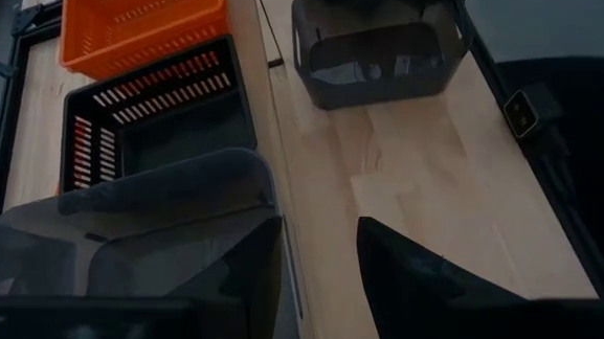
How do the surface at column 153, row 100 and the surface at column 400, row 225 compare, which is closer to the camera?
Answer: The surface at column 153, row 100
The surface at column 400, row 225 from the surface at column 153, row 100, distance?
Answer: 290 mm
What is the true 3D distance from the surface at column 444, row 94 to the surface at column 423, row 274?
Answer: 423 mm
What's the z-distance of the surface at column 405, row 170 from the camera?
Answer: 412 mm
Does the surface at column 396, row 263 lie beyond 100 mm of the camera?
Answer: No
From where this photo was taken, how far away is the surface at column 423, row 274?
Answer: 68 mm
